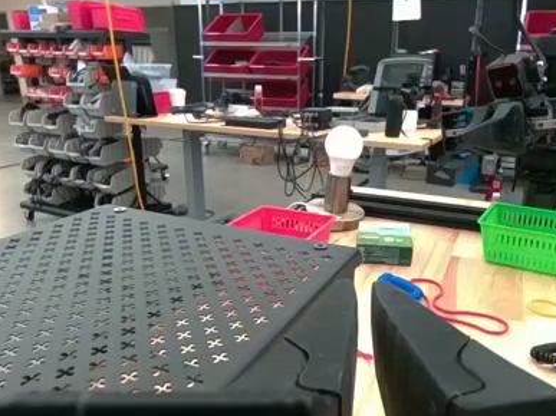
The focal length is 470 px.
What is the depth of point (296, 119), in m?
2.35
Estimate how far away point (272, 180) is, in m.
4.08
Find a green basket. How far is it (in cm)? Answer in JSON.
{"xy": [546, 241], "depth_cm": 56.9}
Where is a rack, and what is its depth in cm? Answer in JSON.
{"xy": [75, 144], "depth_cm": 289.2}
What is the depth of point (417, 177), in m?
3.59
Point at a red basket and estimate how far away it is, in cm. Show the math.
Location: (295, 223)
Endpoints: (243, 215), (331, 229)
Span in the image = sqrt((331 - 243)^2 + (229 - 215)^2) = 89 px
Physical span ≈ 12.0 cm
Depth = focal length * physical span / span in the image = 470 * 12.0 / 89 = 63.4 cm
